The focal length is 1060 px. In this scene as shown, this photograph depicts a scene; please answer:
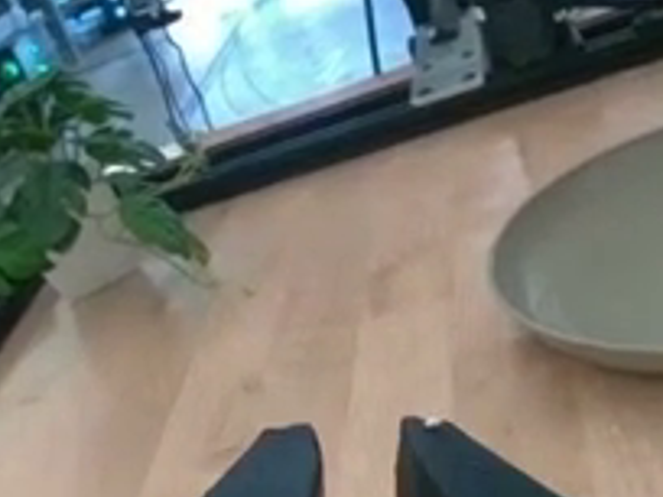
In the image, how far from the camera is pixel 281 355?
517 millimetres

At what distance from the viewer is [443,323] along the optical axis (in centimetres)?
48.9

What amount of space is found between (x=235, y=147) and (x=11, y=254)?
221 millimetres

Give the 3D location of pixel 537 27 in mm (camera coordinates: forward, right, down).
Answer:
(683, 129, -140)

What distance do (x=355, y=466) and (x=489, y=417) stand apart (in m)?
0.055

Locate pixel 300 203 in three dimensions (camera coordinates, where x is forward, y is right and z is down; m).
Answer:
(0.691, -0.022, -0.030)

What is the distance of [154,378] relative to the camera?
0.544 meters

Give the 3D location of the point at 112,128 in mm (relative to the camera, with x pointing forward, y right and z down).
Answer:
(666, -142, -77)

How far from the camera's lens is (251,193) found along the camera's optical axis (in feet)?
2.425

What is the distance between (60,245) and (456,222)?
233 mm

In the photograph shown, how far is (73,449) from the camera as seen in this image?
509 mm

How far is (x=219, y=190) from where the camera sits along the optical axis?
0.744 meters

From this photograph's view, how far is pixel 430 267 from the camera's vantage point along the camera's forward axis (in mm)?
543

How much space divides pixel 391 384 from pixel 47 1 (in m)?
4.024

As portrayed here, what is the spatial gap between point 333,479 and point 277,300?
0.570ft

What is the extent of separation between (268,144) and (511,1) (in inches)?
7.91

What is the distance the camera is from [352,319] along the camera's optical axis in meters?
0.524

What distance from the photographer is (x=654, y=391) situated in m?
0.393
